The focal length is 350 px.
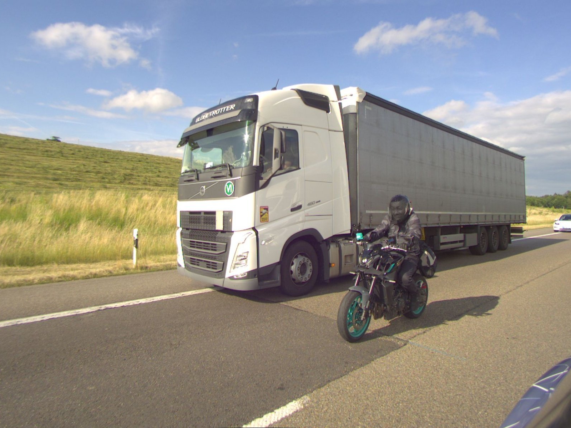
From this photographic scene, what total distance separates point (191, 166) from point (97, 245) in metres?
6.23

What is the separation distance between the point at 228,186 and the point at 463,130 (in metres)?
8.69

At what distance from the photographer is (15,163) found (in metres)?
32.2

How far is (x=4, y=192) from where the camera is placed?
72.3 feet

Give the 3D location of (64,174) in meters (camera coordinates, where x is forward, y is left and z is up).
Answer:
(32.37, 21.12, 3.60)

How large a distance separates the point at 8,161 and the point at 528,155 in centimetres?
4350

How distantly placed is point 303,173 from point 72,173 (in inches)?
1357

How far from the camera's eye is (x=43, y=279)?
23.9 ft

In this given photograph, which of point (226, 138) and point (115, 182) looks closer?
point (226, 138)

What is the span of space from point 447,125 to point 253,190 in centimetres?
771

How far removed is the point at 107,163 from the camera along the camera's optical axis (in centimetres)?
4801

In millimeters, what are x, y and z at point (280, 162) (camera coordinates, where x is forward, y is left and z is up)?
(5555, 86, 771)

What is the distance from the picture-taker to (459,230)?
1277 centimetres

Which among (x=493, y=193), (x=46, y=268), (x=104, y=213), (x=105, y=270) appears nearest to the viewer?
(x=105, y=270)

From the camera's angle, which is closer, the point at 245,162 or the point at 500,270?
the point at 245,162

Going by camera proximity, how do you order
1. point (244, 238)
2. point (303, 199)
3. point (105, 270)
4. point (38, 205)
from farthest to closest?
point (38, 205) > point (105, 270) > point (303, 199) > point (244, 238)

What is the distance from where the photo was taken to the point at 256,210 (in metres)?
5.62

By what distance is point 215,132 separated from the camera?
6640 mm

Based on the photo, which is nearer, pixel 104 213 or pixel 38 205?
pixel 38 205

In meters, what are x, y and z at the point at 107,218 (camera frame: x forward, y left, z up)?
(18.45, 9.60, -0.23)

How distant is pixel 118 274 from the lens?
8290 millimetres

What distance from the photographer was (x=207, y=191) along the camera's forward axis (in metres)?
6.37

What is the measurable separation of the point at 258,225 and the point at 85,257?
779 cm
